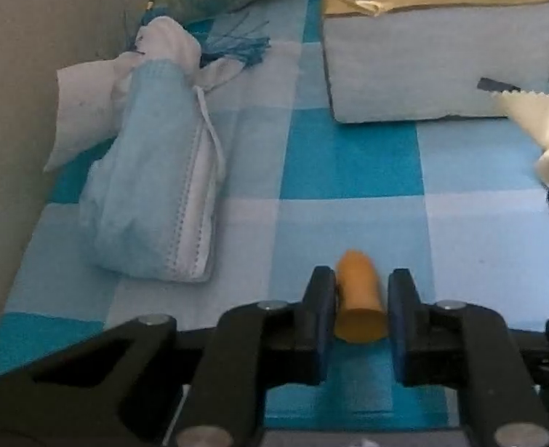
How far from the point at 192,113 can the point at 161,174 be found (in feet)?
0.103

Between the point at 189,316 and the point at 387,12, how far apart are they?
129 mm

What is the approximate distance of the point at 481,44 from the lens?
0.192m

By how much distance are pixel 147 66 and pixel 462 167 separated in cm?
13.6

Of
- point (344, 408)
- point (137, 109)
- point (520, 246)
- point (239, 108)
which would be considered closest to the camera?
point (344, 408)

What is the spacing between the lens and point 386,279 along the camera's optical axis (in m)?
0.179

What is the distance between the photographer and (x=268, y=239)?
0.199m

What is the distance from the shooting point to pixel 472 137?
0.216m

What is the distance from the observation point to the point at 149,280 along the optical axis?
0.636ft

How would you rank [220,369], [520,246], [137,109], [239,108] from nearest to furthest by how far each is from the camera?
[220,369]
[520,246]
[137,109]
[239,108]

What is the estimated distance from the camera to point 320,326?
0.354 ft

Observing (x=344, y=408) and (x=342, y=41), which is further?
(x=342, y=41)

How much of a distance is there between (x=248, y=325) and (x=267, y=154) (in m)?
0.140

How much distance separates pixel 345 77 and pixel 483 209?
7.5 cm

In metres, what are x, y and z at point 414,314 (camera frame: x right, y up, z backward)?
(0.028, -0.019, -0.110)

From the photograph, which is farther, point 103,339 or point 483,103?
point 483,103

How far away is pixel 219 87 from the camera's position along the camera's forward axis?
0.868 feet

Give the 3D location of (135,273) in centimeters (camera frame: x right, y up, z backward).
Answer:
(-4.9, -1.8, -18.7)

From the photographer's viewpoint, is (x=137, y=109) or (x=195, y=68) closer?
(x=137, y=109)

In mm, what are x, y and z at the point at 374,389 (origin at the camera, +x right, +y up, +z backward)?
(28, -50, -154)

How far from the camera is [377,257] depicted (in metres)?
0.185

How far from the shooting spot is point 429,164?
8.27 inches
